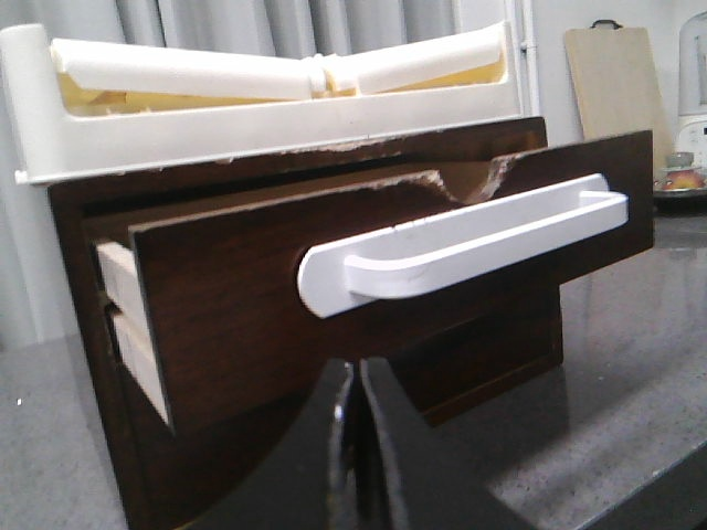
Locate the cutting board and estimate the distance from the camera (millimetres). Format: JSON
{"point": [619, 83], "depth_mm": 1364}
